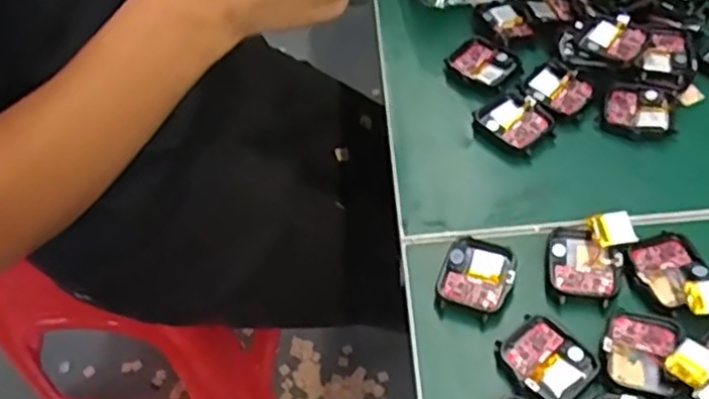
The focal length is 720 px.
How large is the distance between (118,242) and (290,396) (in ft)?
1.770

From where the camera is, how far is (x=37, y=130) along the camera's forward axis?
415 mm

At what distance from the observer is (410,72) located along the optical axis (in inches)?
19.56

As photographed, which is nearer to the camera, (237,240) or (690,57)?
(690,57)

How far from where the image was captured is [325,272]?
77.6 cm

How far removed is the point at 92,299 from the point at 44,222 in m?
0.281

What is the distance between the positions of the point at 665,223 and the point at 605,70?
0.118 meters

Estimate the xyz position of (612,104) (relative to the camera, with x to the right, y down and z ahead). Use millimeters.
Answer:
(164, -60, 459)

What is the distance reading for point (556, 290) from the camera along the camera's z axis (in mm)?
389

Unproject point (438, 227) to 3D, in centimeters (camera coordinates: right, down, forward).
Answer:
(4.9, 1.6, 42.1)

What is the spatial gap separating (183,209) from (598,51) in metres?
0.365

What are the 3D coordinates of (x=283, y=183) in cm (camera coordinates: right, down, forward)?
(-6.7, -1.5, 68.5)

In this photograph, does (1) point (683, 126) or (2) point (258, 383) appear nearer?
(1) point (683, 126)

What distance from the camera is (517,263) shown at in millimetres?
397

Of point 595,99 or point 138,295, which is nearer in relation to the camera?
point 595,99

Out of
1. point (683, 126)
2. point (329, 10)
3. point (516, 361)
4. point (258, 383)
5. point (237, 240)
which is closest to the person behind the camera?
point (516, 361)

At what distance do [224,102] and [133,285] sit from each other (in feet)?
0.659

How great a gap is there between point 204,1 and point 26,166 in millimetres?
141

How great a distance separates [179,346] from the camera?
0.925 m

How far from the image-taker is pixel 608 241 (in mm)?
395

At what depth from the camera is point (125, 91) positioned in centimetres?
42.1

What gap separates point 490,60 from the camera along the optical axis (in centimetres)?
49.3

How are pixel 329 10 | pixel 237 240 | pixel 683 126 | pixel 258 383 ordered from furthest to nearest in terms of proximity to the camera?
pixel 258 383
pixel 237 240
pixel 683 126
pixel 329 10
